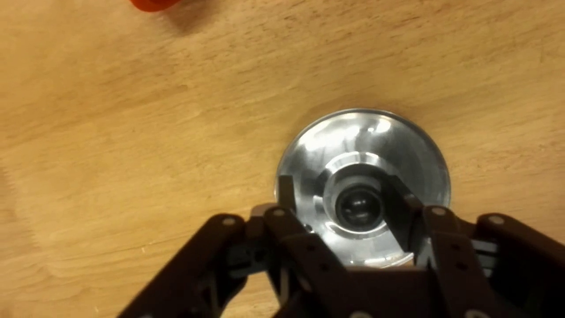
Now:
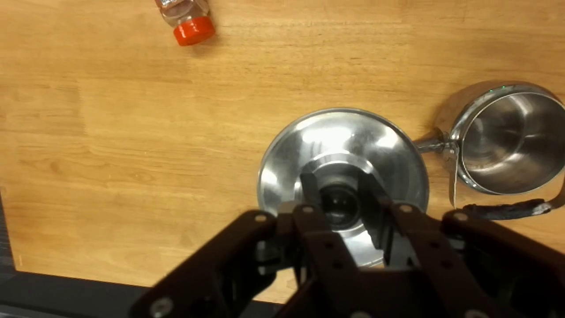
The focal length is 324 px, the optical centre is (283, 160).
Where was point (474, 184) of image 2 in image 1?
out of view
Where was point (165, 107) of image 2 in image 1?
[154, 153]
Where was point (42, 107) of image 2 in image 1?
out of view
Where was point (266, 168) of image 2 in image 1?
moved
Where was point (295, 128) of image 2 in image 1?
moved
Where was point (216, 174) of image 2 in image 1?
hidden
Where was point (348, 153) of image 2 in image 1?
moved
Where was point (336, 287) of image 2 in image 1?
on the gripper
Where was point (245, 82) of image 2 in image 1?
[292, 47]
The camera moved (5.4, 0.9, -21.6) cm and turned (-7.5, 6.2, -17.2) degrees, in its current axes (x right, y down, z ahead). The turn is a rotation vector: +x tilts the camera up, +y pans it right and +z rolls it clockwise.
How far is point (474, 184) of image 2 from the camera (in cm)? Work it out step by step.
Same point in image 1: out of view, so can't triangulate
Depth by eye ≈ 31.5 cm
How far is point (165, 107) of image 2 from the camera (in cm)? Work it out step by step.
Same point in image 1: (154, 153)
Lens distortion: small
Corrected for the turn = (154, 153) rotated by (7.5, -6.2, 17.2) degrees = (124, 63)
Shift in y = 63 − 107 = -44 px
Pixels from centre = 63 − 160 = -97 px
Depth = (focal length × move down − pixels from centre × move ahead) ÷ shift = (324 × 0.9 − (-97) × (-21.6)) ÷ (-44) = (291.6 − 2095.2) ÷ (-44) = -1803.6 ÷ (-44) = 41.0 cm
